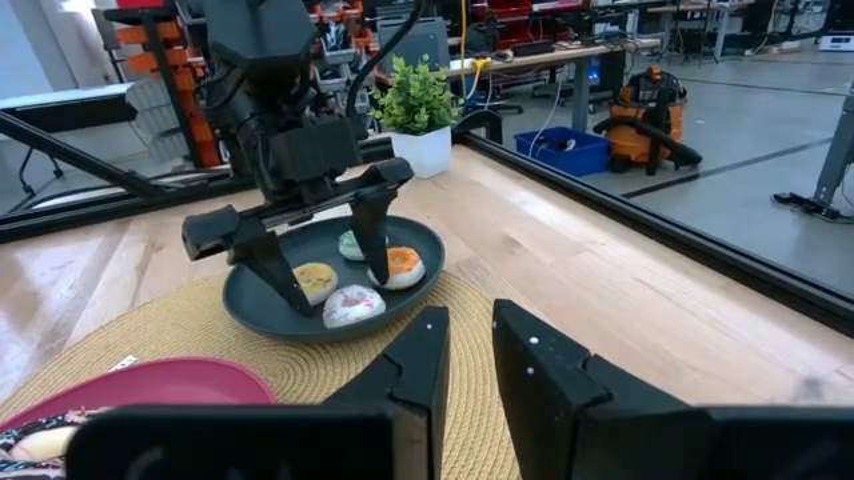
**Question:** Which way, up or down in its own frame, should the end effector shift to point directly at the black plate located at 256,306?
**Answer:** down

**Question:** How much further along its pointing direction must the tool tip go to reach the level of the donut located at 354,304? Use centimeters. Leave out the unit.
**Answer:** 20.3

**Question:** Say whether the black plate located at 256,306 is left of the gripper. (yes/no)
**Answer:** yes

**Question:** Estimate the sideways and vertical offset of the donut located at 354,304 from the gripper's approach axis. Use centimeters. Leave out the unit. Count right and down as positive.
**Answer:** (-6.9, 10.9)

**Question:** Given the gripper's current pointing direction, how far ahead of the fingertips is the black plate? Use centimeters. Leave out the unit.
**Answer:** 22.9

